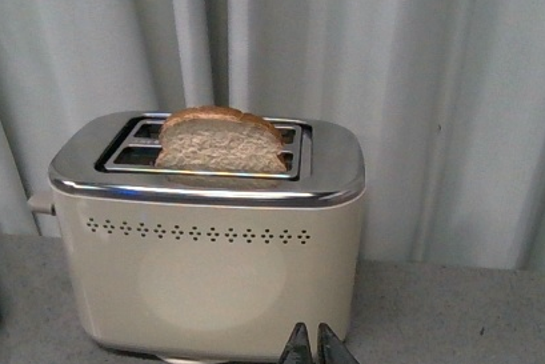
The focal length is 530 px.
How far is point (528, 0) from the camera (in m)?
0.471
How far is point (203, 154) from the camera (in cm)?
40.2
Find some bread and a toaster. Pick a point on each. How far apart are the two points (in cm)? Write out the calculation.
Bread: pixel (209, 138), depth ~ 39.2 cm
Toaster: pixel (195, 266), depth ~ 41.3 cm
Offset in the image plane ~ 9.7 cm
Depth offset = 41.3 - 39.2 = 2.1 cm
Total distance = sqrt(offset in the image plane**2 + depth offset**2) = sqrt(9.7**2 + 2.1**2) = 9.9 cm
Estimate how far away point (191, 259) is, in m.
0.410
